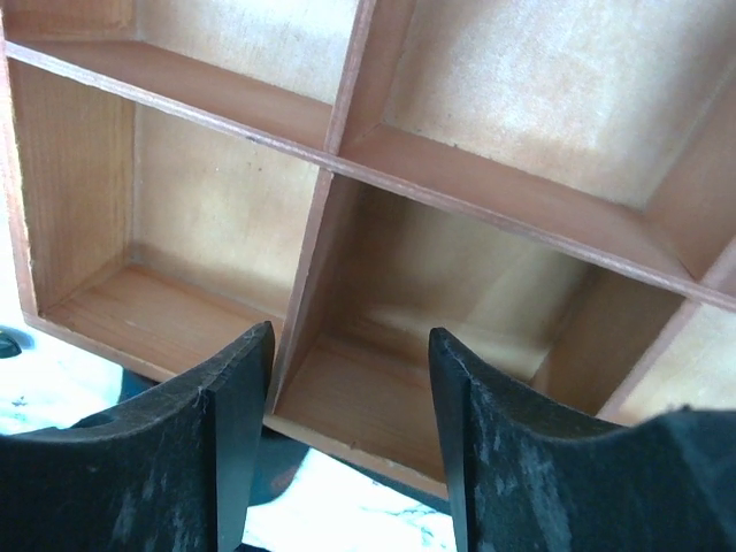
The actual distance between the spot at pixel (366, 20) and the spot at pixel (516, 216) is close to 0.05 m.
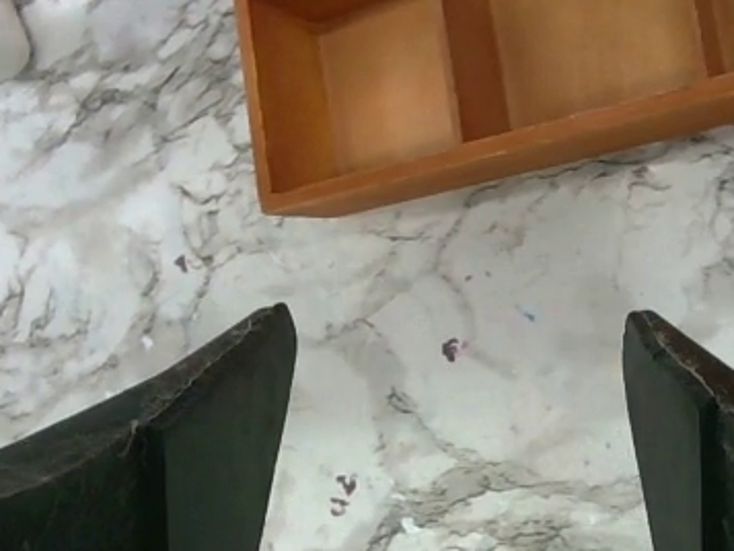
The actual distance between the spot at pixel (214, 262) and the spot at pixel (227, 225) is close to 0.02 m.
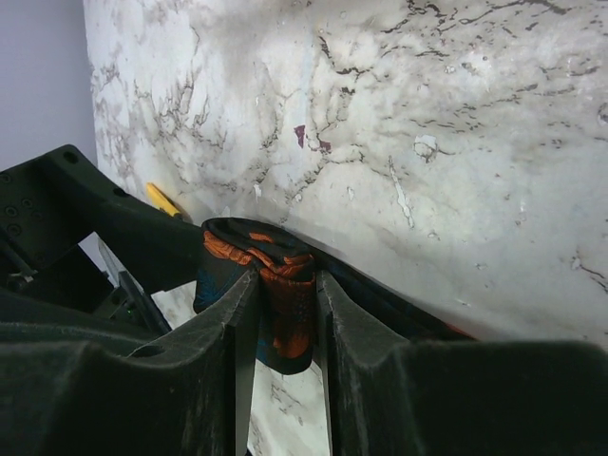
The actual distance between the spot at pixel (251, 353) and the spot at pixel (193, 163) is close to 0.17 m.
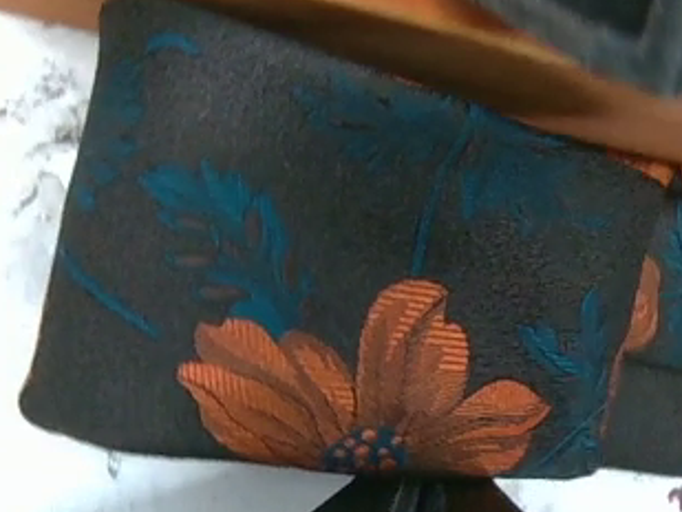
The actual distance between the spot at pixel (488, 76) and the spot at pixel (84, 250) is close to 0.05 m.
